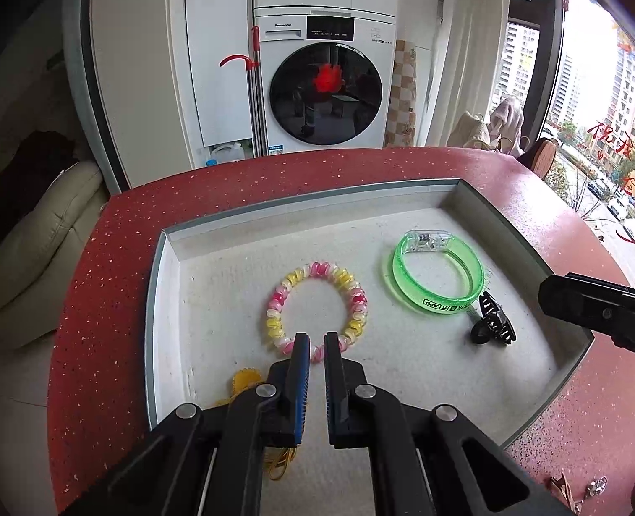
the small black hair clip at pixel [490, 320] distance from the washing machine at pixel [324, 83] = 1105 mm
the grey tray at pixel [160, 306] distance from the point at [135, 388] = 63 mm
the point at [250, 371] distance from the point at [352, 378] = 69 mm
